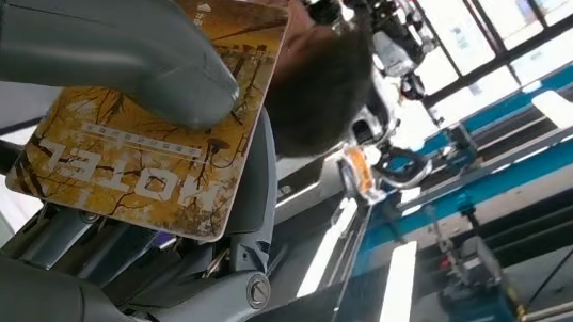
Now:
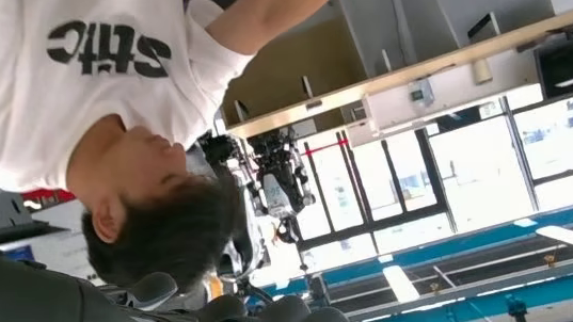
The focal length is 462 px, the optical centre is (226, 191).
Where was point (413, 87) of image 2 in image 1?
out of view
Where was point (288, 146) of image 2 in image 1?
out of view
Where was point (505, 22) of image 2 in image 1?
out of view
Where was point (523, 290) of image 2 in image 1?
out of view
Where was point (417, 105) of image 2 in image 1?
out of view
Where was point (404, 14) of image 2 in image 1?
out of view
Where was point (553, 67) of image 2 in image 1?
out of view
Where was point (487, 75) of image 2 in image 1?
out of view
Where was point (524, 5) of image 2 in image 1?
out of view
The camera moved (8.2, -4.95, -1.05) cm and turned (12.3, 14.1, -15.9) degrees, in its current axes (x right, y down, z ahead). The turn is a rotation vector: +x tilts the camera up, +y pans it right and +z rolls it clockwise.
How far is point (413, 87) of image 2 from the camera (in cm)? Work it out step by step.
In image 1: out of view, so can't triangulate
Estimated depth ≈ 295.7 cm
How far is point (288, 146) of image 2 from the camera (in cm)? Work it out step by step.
In image 1: out of view, so can't triangulate
Estimated depth ≈ 460.5 cm
